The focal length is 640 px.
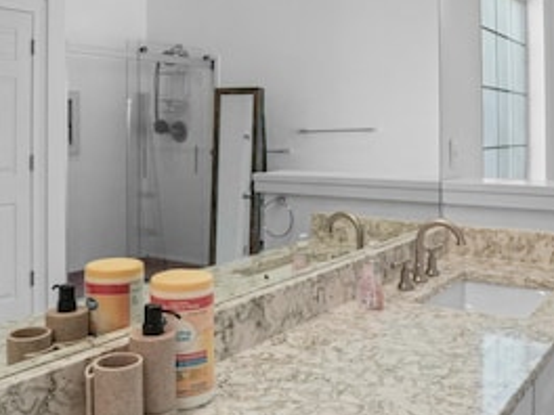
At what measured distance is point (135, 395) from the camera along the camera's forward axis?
0.99 metres

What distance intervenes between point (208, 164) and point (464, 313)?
769 millimetres

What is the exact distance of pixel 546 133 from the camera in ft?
12.3

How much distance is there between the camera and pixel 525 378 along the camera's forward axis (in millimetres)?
1229

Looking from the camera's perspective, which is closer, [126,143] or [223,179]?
[126,143]

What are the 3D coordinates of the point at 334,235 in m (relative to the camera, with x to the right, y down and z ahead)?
(0.17, 0.08, 1.89)

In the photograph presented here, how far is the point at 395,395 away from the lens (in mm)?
1166

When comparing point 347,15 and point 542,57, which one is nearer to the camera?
point 347,15

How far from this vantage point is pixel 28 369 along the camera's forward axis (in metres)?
1.02

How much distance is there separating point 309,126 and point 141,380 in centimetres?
82

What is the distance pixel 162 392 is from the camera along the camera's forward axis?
1.06 m

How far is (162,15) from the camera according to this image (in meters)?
1.16

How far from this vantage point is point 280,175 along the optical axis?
1571 millimetres

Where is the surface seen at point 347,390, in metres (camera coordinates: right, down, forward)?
(0.13, 0.32, 1.19)

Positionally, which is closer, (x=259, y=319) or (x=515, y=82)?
(x=259, y=319)

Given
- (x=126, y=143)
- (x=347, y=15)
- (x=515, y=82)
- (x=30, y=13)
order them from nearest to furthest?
(x=30, y=13) < (x=126, y=143) < (x=347, y=15) < (x=515, y=82)

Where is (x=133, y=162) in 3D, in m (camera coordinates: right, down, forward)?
(-0.25, -0.08, 1.16)

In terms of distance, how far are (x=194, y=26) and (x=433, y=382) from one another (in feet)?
2.67

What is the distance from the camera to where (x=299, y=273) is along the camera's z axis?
64.9 inches

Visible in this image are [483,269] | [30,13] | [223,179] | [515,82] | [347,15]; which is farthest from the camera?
[515,82]

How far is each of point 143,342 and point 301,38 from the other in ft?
2.81

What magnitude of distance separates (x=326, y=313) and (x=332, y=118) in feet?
1.65

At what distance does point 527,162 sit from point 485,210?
1.57 metres
